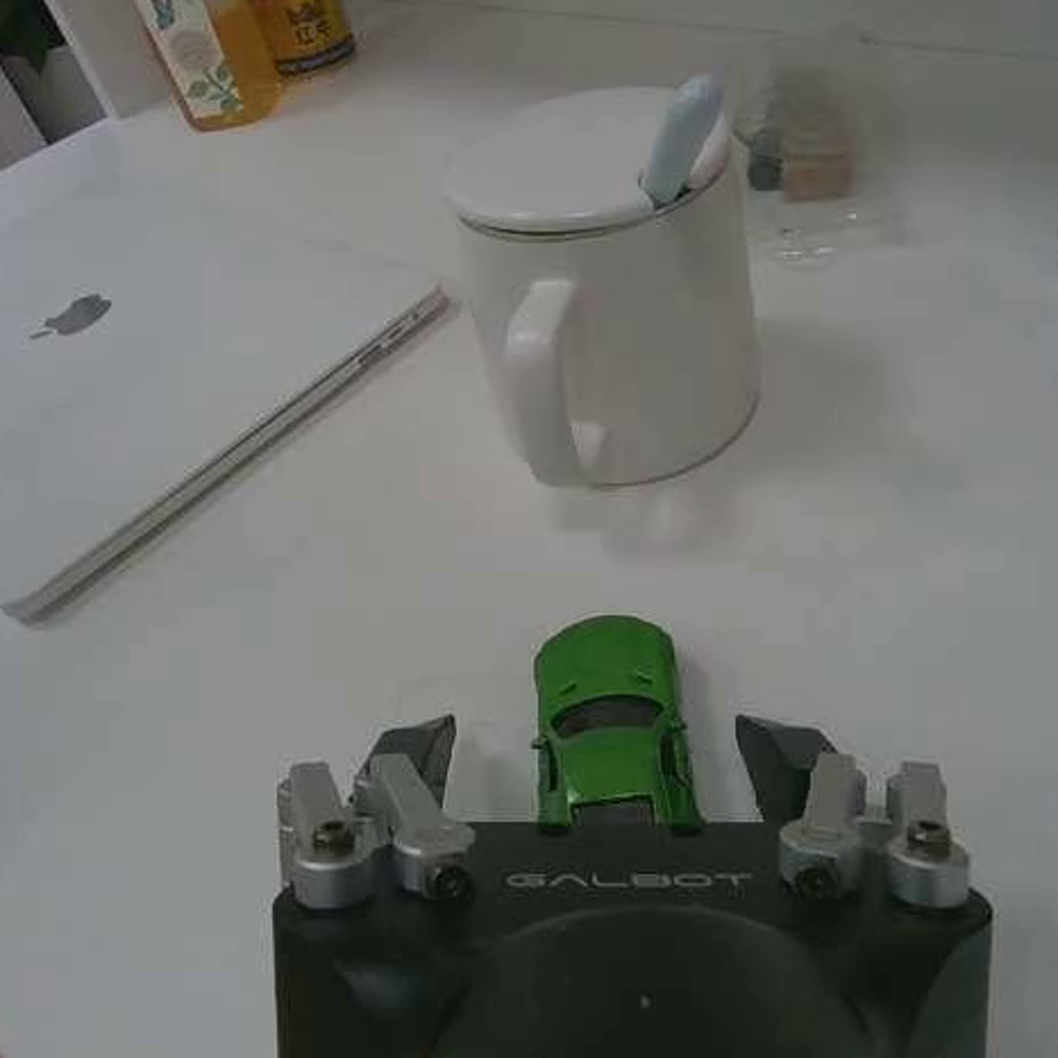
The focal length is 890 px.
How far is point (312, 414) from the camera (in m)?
0.350
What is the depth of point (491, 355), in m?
0.281
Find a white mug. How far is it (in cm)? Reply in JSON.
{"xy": [607, 298], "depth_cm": 24.1}
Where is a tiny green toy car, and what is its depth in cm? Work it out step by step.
Position in the image: (614, 729)
Opposite edges: (538, 727), (681, 721)
Size in the image = sqrt((681 - 538)^2 + (727 - 721)^2) = 143 px
True size ≈ 3.4 cm
Distance from the camera = focal length * true size / size in the image = 890 * 3.4 / 143 = 21.2 cm
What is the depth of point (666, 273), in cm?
24.1
